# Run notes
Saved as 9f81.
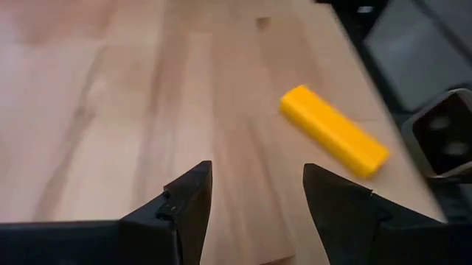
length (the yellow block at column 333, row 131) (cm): 8.0
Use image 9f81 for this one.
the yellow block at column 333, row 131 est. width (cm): 2.6
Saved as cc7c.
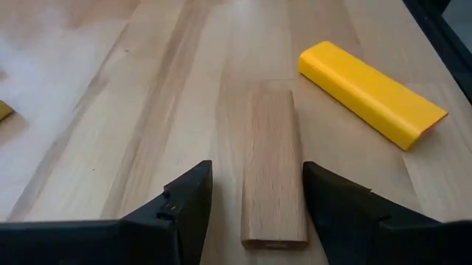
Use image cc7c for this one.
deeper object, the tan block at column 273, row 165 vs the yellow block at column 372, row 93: yellow block
